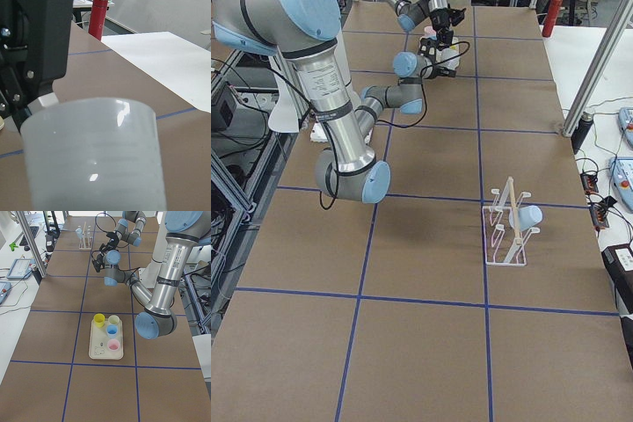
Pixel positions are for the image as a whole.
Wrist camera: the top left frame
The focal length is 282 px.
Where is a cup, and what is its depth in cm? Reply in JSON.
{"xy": [98, 183], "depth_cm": 13.4}
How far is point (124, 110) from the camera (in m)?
0.146
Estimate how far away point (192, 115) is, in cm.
71.7
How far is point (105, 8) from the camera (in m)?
1.203
